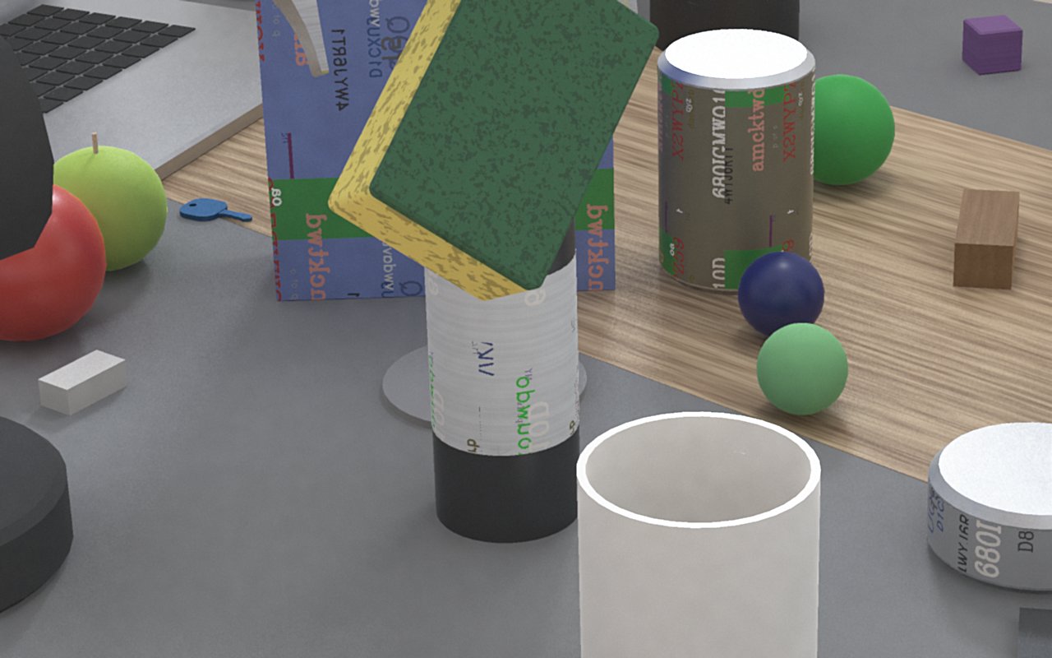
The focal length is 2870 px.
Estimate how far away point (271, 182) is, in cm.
134.6
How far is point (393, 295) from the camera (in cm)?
137.2
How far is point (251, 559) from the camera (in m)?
1.15
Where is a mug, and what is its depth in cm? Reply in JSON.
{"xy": [699, 566], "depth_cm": 98.8}
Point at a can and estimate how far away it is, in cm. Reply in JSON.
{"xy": [733, 155], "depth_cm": 133.0}
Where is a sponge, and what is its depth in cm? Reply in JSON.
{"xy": [493, 135], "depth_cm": 78.9}
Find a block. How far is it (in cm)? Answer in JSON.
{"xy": [992, 44], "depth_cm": 161.7}
